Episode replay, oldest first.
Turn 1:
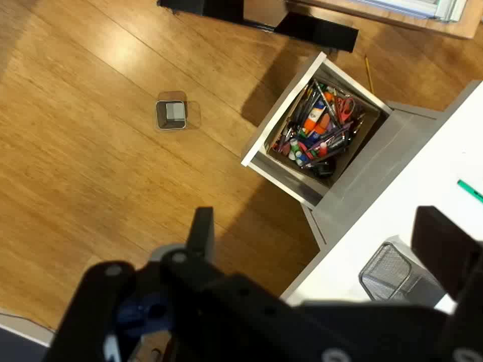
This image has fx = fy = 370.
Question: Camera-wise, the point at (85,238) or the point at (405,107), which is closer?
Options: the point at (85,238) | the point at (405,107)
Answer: the point at (405,107)

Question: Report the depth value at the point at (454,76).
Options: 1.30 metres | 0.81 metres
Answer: 1.30 metres

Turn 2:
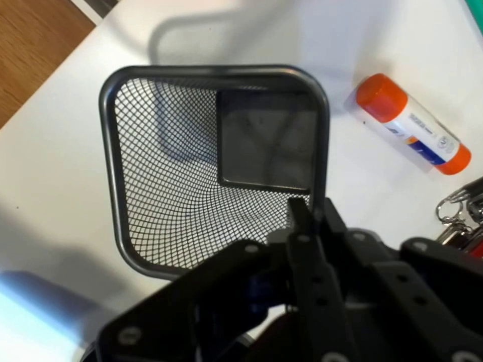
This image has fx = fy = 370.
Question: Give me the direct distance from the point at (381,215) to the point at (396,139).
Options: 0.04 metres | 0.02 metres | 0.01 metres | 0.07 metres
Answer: 0.07 metres

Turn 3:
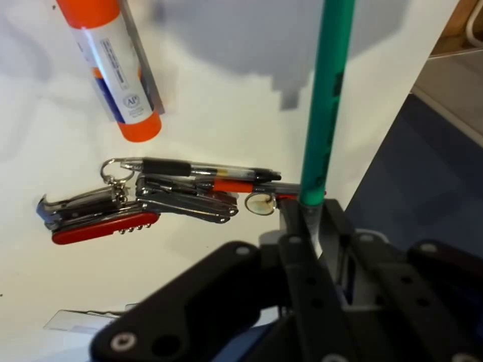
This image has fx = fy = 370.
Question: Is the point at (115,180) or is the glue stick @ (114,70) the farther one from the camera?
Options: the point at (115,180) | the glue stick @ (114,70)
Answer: the point at (115,180)

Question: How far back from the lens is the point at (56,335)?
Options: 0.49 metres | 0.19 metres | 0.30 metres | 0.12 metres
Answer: 0.49 metres

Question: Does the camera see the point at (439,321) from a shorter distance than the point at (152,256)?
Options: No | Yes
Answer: Yes

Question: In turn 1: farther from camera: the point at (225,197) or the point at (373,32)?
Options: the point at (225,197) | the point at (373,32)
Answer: the point at (225,197)

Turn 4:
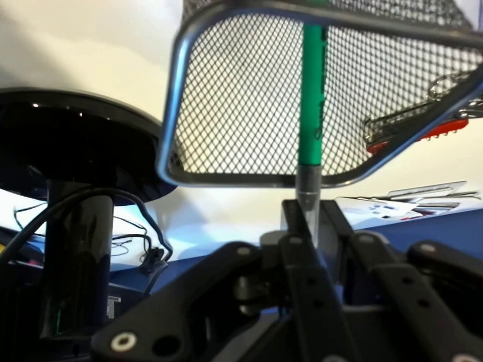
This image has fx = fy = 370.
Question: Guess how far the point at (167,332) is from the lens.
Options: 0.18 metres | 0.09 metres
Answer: 0.09 metres

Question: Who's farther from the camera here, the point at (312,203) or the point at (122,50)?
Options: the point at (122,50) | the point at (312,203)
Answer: the point at (122,50)

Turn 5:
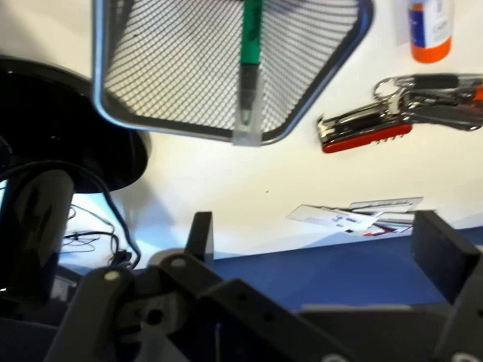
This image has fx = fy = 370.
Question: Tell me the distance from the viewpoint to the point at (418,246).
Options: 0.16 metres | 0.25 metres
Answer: 0.16 metres

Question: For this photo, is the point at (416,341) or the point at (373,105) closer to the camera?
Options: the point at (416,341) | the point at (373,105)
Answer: the point at (416,341)

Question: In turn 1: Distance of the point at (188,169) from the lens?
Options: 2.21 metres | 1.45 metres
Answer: 1.45 metres

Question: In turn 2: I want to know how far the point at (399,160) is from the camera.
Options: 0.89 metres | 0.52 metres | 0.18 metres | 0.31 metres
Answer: 0.31 metres

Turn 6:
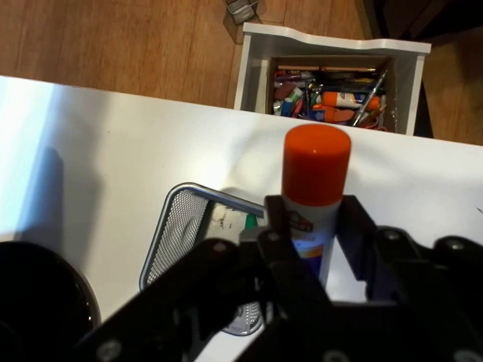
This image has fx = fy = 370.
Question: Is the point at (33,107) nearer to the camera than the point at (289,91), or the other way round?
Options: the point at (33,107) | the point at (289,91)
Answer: the point at (33,107)

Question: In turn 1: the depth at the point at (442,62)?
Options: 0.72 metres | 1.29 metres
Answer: 1.29 metres

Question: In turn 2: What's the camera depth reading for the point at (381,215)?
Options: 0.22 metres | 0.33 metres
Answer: 0.33 metres

